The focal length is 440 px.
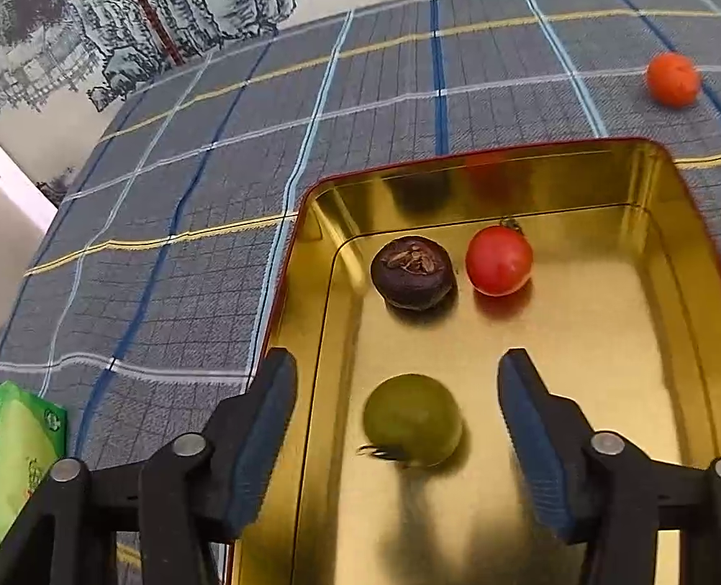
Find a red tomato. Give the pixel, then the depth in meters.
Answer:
(499, 259), 0.183 meters

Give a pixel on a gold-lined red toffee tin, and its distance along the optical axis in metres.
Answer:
(711,261), 0.128 metres

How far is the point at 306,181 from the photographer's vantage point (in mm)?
292

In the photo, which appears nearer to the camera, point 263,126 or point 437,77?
point 437,77

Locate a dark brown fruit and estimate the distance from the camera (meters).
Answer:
[414, 273], 0.200 meters

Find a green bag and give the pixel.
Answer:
(0,475)

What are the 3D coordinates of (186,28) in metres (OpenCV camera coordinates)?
(-0.289, -0.408, 0.574)

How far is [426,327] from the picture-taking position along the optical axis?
20.8 cm

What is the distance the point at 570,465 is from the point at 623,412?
0.110m

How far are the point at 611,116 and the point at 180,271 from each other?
0.309 metres

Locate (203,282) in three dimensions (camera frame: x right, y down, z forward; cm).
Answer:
(-10.2, -0.5, 27.6)

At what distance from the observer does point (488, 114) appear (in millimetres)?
277

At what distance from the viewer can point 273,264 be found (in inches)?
10.39

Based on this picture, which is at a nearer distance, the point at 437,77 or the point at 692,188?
the point at 692,188

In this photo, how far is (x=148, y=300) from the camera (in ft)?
0.934

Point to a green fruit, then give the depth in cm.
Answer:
[412,420], 14.9 cm

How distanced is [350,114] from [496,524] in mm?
297

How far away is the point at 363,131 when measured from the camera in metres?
0.309

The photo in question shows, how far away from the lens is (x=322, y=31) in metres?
0.452

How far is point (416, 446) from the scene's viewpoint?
151 mm

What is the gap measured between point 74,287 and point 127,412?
0.541 ft

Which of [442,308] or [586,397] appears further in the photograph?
[442,308]
